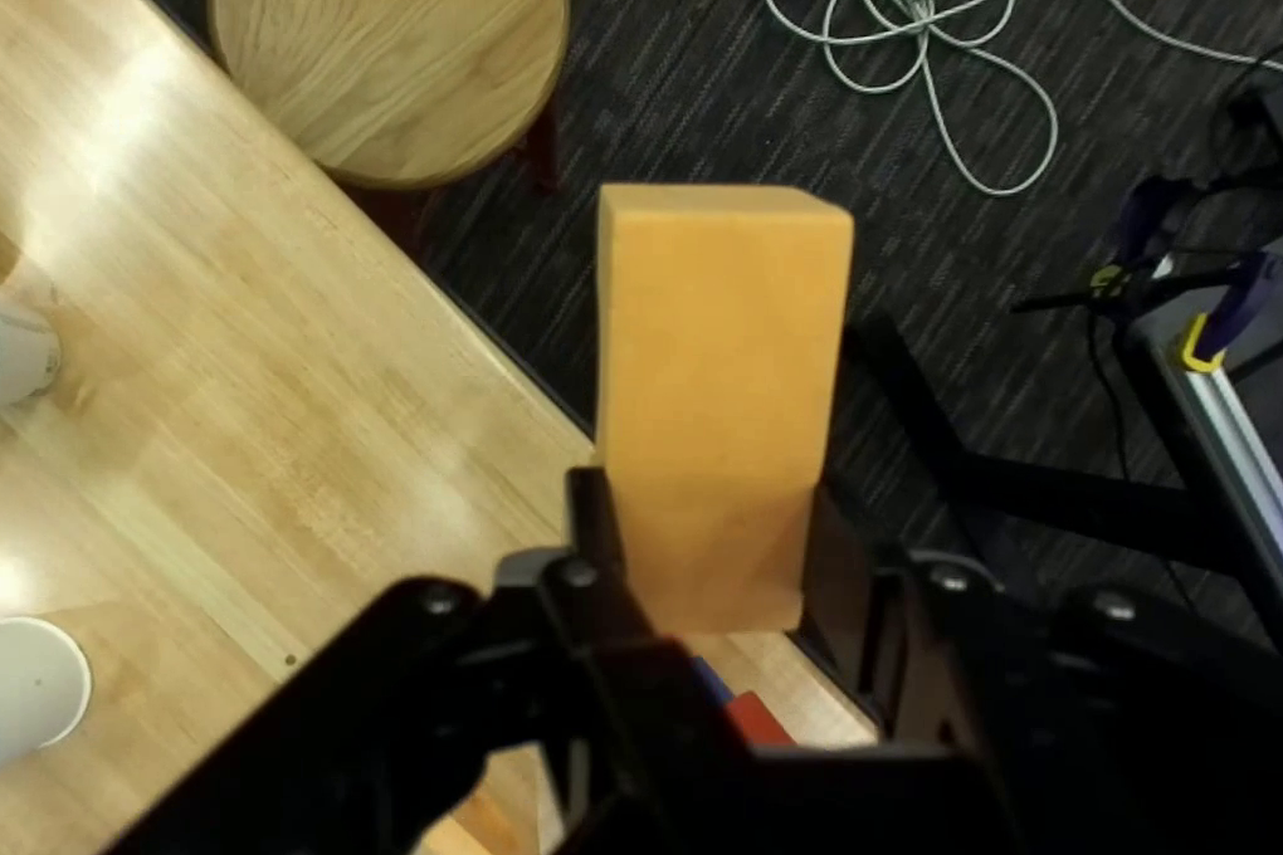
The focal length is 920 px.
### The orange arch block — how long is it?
8.1 cm

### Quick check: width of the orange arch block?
4.0 cm

